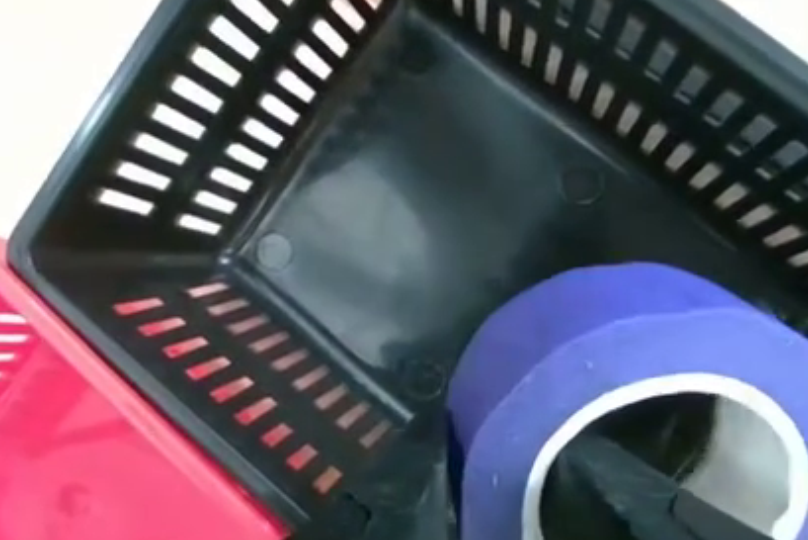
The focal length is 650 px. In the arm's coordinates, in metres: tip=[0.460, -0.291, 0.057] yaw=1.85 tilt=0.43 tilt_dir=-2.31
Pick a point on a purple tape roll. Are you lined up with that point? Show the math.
Purple tape roll: pixel (660, 343)
Where the gripper would land: (496, 432)
Error right in the picture ≈ 0.024 m
Error up in the picture ≈ 0.016 m
Picture right, in the arm's axes = (cos(yaw), sin(yaw)) = (cos(1.85), sin(1.85)) = (-0.276, 0.961)
Picture up, in the arm's axes = (-sin(yaw), cos(yaw)) = (-0.961, -0.276)
Move = error right · picture right + error up · picture up = 0.024 · (-0.276, 0.961) + 0.016 · (-0.961, -0.276) = (-0.022, 0.019) m
Goal = tip + move = (0.460, -0.291) + (-0.022, 0.019) = (0.438, -0.272) m
Distance to move = √((-0.022)² + 0.019²) = 0.029 m
Lined up (within 0.02 m)? 0.029 ≥ 0.02, so no
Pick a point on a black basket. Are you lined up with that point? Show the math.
Black basket: pixel (384, 184)
Where the gripper would land: (496, 432)
Error right in the picture ≈ -0.035 m
Error up in the picture ≈ 0.054 m
Picture right, in the arm's axes = (cos(yaw), sin(yaw)) = (cos(1.85), sin(1.85)) = (-0.276, 0.961)
Picture up, in the arm's axes = (-sin(yaw), cos(yaw)) = (-0.961, -0.276)
Move = error right · picture right + error up · picture up = -0.035 · (-0.276, 0.961) + 0.054 · (-0.961, -0.276) = (-0.042, -0.049) m
Goal = tip + move = (0.460, -0.291) + (-0.042, -0.049) = (0.418, -0.340) m
Distance to move = √((-0.042)² + (-0.049)²) = 0.065 m
Lined up (within 0.02 m)? 0.065 ≥ 0.02, so no
